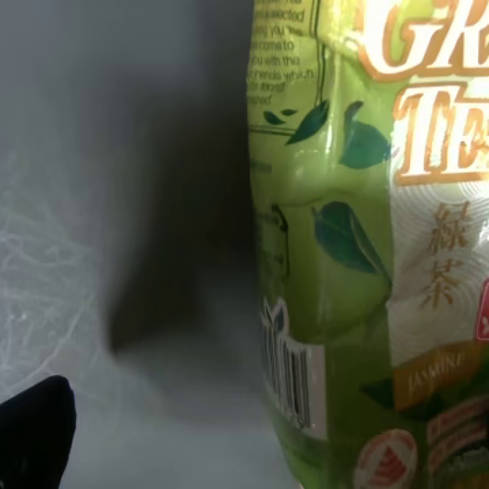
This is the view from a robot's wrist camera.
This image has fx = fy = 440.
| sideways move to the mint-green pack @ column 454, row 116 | right 1.1in |
